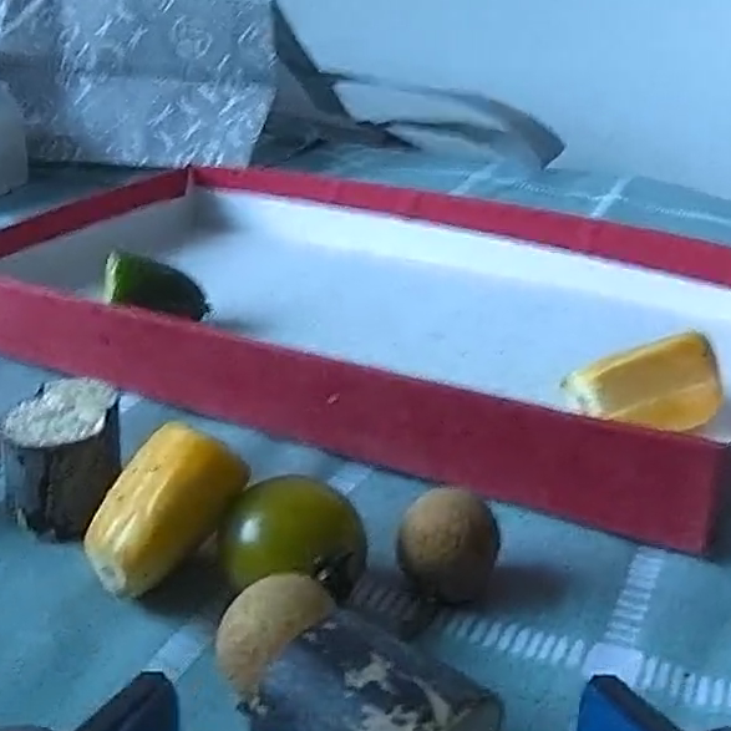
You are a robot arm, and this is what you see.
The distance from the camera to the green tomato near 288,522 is 205 mm.
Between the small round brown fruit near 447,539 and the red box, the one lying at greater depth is the red box.
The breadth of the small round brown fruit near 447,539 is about 24 mm.
